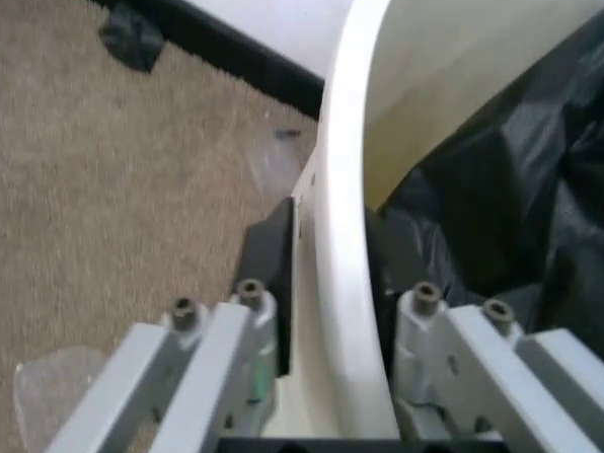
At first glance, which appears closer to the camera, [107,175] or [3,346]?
[3,346]

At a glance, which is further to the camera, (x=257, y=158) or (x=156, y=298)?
(x=257, y=158)

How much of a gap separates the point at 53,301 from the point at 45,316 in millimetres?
10

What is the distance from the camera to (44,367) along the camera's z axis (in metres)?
0.25

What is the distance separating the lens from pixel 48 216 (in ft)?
0.94

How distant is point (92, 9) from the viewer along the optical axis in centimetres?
36.0

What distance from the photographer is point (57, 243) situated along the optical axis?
0.929 feet

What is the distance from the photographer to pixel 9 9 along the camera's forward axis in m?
0.32

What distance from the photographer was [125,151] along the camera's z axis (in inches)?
13.11

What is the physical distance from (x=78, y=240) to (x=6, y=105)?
11.9 centimetres

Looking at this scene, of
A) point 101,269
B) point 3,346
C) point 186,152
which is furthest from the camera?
point 186,152

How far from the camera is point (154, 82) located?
369 millimetres

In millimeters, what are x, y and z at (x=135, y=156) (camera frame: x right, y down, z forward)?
(-173, -55, 336)

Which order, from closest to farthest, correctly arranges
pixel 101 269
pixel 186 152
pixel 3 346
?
pixel 3 346 → pixel 101 269 → pixel 186 152

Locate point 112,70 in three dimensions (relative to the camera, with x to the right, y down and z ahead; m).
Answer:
(-0.206, -0.128, 0.351)

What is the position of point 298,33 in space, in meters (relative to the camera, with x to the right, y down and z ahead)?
(-0.004, -0.167, 0.376)

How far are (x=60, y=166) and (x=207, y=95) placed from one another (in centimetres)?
16.4

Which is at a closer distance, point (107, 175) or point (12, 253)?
point (12, 253)

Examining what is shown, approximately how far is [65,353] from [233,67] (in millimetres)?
291

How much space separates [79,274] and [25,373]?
0.219 feet

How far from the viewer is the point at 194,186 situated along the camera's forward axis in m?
0.35

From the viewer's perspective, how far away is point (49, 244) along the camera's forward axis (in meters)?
0.28

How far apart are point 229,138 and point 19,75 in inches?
8.12
